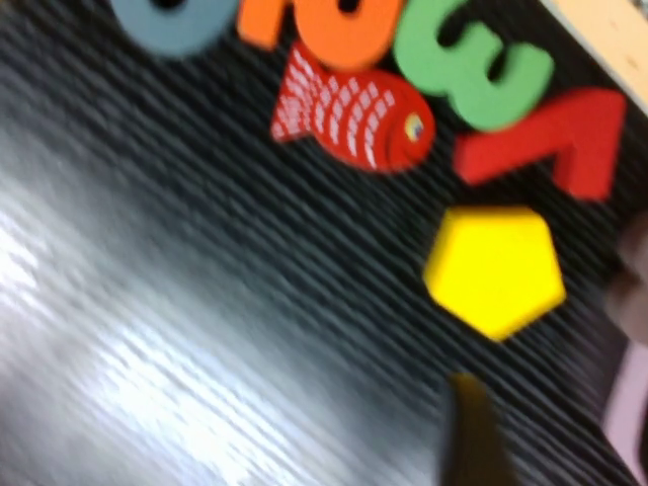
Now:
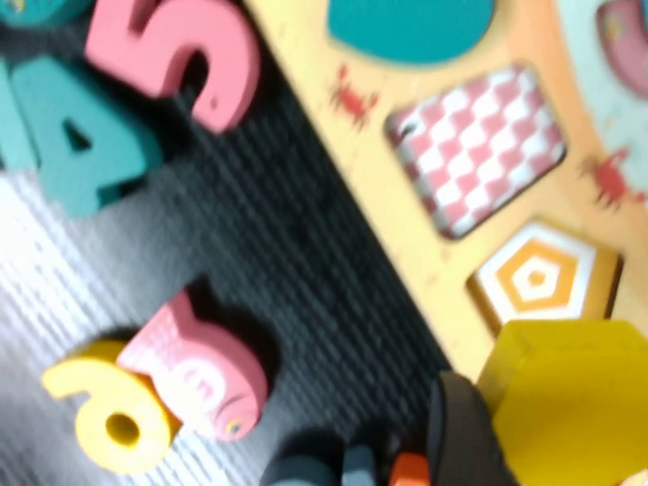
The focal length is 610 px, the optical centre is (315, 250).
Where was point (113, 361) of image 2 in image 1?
out of view
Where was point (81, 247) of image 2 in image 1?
out of view
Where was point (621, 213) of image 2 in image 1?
out of view
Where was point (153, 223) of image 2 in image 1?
out of view
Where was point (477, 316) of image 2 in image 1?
out of view
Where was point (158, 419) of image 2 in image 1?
out of view
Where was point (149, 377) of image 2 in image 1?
out of view
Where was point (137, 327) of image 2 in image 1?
out of view
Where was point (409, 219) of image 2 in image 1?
out of view
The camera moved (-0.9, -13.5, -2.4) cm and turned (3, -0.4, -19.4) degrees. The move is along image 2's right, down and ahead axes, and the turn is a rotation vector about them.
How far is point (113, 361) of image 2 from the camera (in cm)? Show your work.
Match in image 1: out of view, so can't triangulate
Depth ≈ 16.2 cm
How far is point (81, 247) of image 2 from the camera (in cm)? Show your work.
Match in image 1: out of view, so can't triangulate
Depth ≈ 16.6 cm
